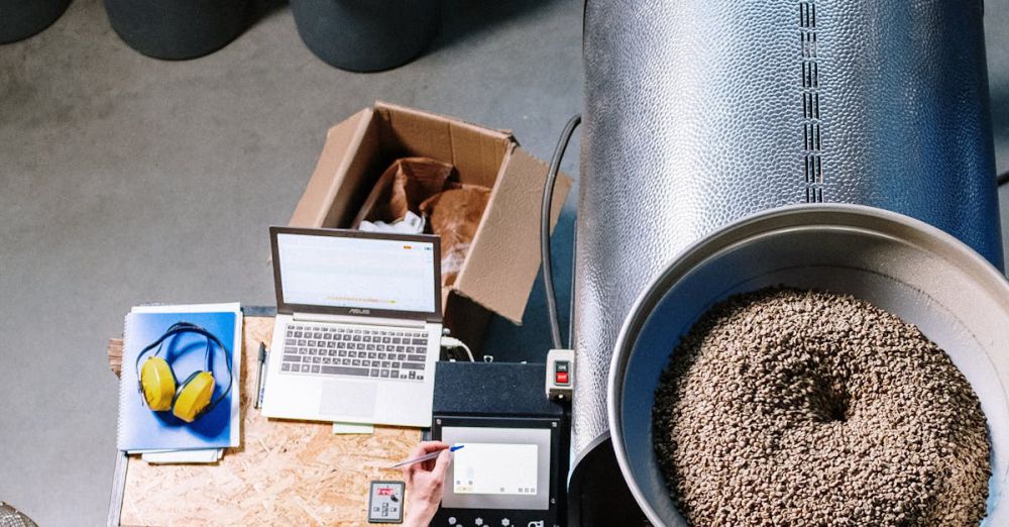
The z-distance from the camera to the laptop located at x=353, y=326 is 2.82 metres.
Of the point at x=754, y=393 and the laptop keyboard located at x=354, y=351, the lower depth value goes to the point at x=754, y=393.
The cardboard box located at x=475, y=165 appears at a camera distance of 3.21 metres.
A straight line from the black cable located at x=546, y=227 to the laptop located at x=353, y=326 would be 0.42 metres long.
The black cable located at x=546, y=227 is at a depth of 2.82 metres.
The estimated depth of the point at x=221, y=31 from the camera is 3.73 metres.
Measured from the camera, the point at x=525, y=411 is 2.46 metres away.
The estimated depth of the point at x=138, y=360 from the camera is 2.74 metres.
